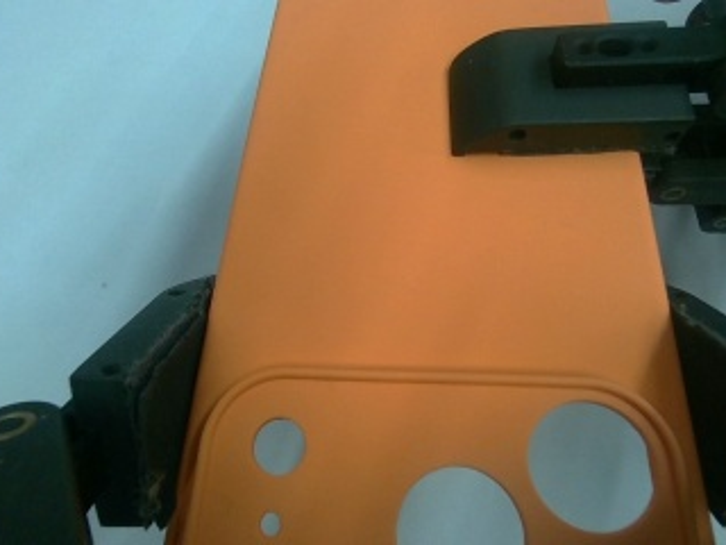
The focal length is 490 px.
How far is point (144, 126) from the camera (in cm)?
18.4
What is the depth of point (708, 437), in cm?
6.6
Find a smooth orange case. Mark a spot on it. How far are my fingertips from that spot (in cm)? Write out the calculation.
Where the fingertips would meet: at (416, 305), depth ≈ 11.4 cm
Smooth orange case: at (439, 300), depth ≈ 7.2 cm
Ahead = object depth − fingertip depth = 7.2 − 11.4 = -4.2 cm
Right of the fingertips ≈ 0.0 cm
Down from the fingertips ≈ -0.3 cm
Distance = √(ahead² + right² + down²) = √((-4.2)² + 0.0² + (-0.3)²) = 4.2 cm
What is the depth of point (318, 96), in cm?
8.5
